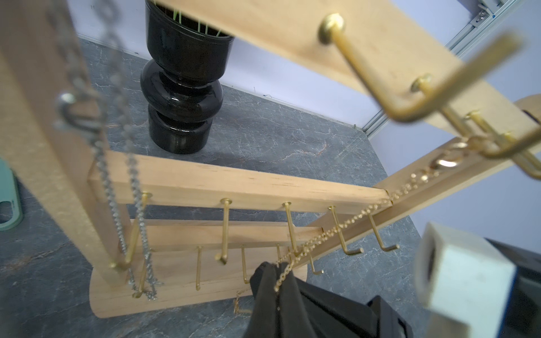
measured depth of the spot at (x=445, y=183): 132 millimeters
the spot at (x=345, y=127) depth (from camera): 631 millimeters
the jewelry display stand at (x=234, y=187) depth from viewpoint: 106 millimeters
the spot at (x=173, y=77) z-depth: 220 millimeters
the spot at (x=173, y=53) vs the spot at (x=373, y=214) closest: The spot at (x=373, y=214)
